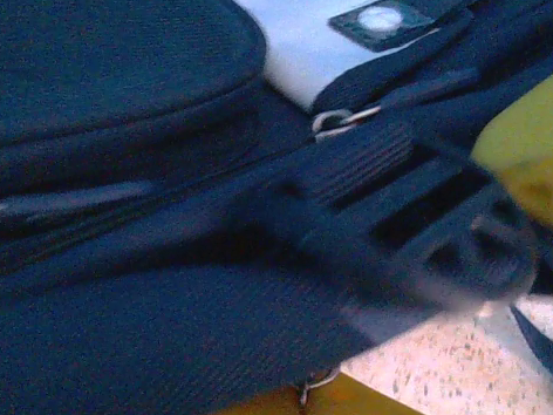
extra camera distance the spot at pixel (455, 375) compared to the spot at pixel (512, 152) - 0.160 meters.
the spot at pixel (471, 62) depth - 0.127 meters.
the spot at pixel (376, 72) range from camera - 0.127 meters.
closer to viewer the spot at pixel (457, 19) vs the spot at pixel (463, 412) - The spot at pixel (457, 19).
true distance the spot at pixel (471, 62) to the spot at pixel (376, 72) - 0.027 meters.
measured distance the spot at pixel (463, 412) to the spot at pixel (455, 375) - 0.017 meters.
